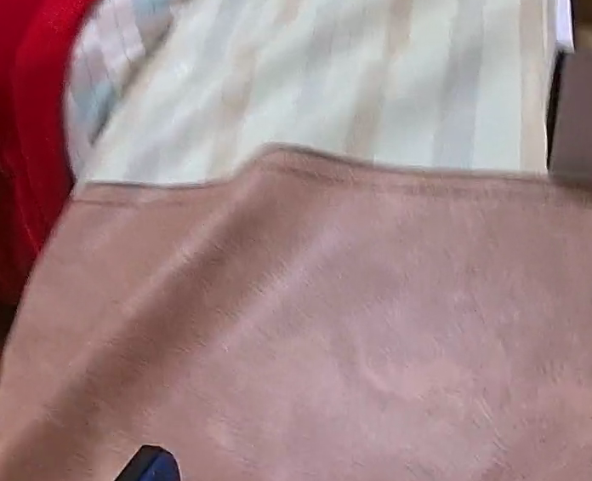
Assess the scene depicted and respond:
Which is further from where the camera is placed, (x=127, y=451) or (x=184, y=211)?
(x=184, y=211)

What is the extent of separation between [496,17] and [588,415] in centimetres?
21.9

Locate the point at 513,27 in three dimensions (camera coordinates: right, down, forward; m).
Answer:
(0.115, -0.122, 0.255)

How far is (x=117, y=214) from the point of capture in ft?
0.87

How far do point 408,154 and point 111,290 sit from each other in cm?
15.4

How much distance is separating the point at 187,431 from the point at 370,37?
8.79 inches

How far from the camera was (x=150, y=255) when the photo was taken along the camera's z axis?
243 millimetres

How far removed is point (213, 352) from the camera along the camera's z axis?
0.21m

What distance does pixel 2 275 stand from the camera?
0.51 meters

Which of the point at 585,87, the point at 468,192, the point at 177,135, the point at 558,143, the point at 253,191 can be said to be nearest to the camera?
the point at 585,87

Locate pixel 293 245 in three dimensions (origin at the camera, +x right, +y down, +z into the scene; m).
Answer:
(-0.001, 0.002, 0.221)

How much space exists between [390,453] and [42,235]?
35.5cm

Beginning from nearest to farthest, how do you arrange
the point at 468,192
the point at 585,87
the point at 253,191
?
the point at 585,87, the point at 468,192, the point at 253,191

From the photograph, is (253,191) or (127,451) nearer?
(127,451)

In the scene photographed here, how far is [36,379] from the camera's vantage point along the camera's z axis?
236mm

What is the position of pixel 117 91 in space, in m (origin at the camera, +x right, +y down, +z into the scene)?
(-0.123, -0.102, 0.331)

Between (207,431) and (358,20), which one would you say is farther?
(358,20)

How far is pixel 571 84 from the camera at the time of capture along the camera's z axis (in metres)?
0.16

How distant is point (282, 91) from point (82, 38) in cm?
16.8

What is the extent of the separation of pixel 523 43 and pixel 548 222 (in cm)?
11.4

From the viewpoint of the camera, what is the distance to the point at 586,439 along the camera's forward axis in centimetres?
14.9

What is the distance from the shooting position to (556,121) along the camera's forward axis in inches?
7.12

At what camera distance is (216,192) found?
0.25 m
